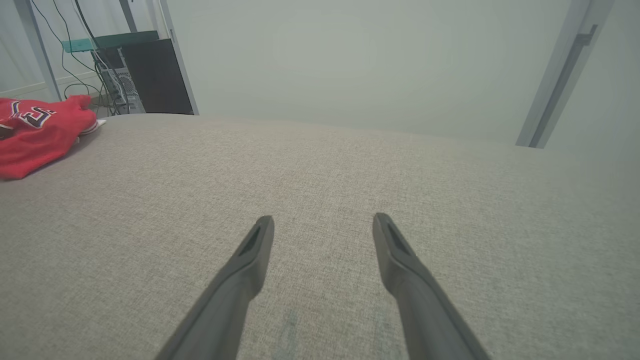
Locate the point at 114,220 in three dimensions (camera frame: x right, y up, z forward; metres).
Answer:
(-0.170, -0.017, 0.203)

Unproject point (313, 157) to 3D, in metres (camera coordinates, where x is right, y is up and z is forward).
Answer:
(-0.007, 0.049, 0.281)

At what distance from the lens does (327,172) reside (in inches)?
9.83

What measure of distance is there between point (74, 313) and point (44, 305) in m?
0.027

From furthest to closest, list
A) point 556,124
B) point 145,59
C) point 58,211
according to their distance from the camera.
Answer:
point 145,59
point 556,124
point 58,211

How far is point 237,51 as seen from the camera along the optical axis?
2.312ft

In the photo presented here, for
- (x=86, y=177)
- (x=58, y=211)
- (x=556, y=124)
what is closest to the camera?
(x=58, y=211)

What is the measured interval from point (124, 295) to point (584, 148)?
0.847 meters

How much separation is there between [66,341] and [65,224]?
0.118m

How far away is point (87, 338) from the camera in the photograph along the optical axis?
132 mm

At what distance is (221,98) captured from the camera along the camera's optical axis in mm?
818

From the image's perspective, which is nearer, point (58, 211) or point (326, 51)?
point (58, 211)

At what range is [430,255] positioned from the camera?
0.532ft

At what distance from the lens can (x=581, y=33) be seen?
0.442 m

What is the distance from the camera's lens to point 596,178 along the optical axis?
0.799 feet

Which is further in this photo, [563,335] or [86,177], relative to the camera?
[86,177]

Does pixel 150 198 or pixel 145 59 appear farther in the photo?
pixel 145 59

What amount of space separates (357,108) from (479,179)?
49.8cm

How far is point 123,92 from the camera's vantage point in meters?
1.360

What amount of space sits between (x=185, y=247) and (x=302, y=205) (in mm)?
92

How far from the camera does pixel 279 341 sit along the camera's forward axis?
0.126m

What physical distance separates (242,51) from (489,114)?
66.8cm

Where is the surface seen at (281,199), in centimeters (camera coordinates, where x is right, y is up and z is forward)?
(-3.3, 0.1, 21.4)
